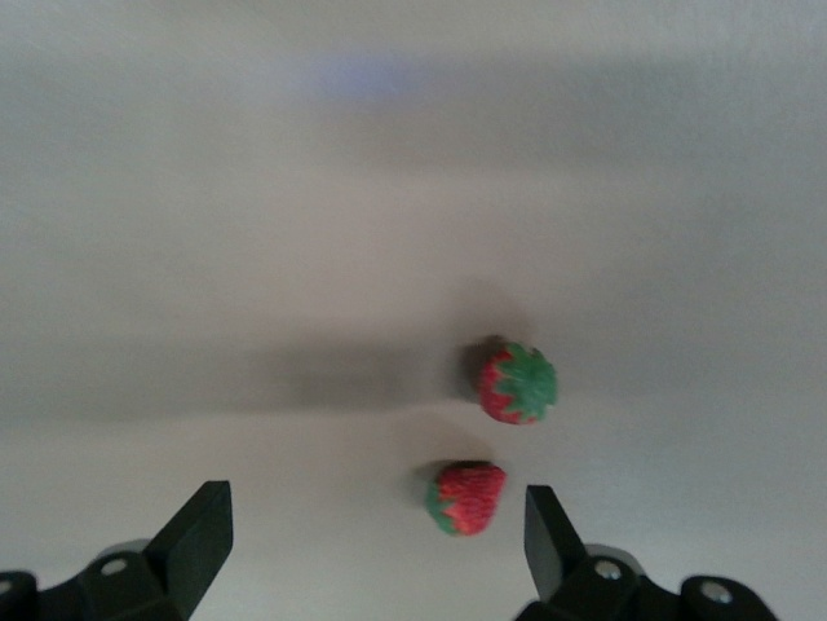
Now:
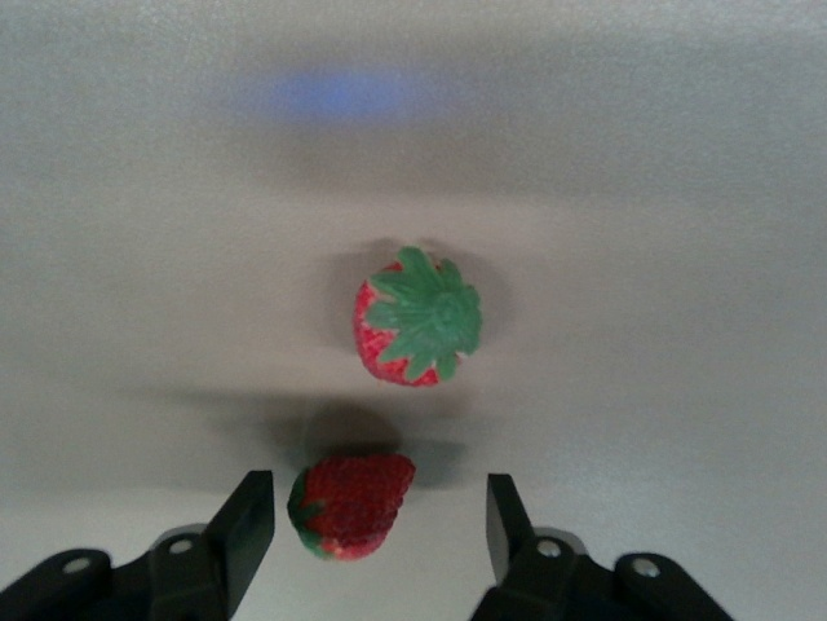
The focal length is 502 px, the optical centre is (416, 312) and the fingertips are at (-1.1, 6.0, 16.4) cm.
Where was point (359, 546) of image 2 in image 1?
[476, 527]
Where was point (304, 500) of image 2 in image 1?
[442, 496]
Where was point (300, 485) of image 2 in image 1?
[436, 489]
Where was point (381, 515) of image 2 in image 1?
[494, 507]
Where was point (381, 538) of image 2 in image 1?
[488, 521]
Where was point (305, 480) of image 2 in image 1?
[439, 484]
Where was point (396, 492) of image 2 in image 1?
[500, 492]
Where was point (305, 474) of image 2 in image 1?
[438, 481]
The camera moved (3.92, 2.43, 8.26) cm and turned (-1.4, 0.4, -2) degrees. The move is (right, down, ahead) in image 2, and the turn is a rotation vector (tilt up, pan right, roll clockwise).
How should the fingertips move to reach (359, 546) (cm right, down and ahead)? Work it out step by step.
In image 1: (476, 527)
Lens distortion: small
With the camera's turn undone = (476, 527) rotated by (1.4, -0.4, 2) degrees = (465, 514)
Shift in x = 465 - 359 = 106 px
Pixels from centre = 465 - 416 = 49 px
Depth = (focal length * move right - pixels from centre * move ahead) / shift = (502 * 3.92 - 49 * 8.26) / 106 = (1967.84 - 404.74) / 106 = 1563.1 / 106 = 14.7 cm
Right of the camera = (x - centre x) * depth / focal length = (359 - 416) * 14.7 / 502 = -1.7 cm
Down from the camera = (y - centre y) * depth / focal length = (546 - 312) * 14.7 / 502 = 6.9 cm
Offset = (right, down, depth) - fingertips = (-1.7, 6.9, 14.7) - (-1.1, 6.0, 16.4) = (-0.6, 0.9, -1.7) cm
Is that point where the fingertips would close? yes
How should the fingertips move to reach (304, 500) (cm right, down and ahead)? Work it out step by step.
In image 1: (442, 496)
Lens distortion: small
With the camera's turn undone = (442, 496) rotated by (1.4, -0.4, 2) degrees = (432, 483)
Shift in x = 432 - 304 = 128 px
Pixels from centre = 432 - 416 = 16 px
Depth = (focal length * move right - pixels from centre * move ahead) / shift = (502 * 3.92 - 16 * 8.26) / 128 = (1967.84 - 132.16) / 128 = 1835.68 / 128 = 14.3 cm
Right of the camera = (x - centre x) * depth / focal length = (304 - 416) * 14.3 / 502 = -3.2 cm
Down from the camera = (y - centre y) * depth / focal length = (500 - 312) * 14.3 / 502 = 5.4 cm
Offset = (right, down, depth) - fingertips = (-3.2, 5.4, 14.3) - (-1.1, 6.0, 16.4) = (-2.1, -0.6, -2.1) cm
Is that point where the fingertips would close? maybe
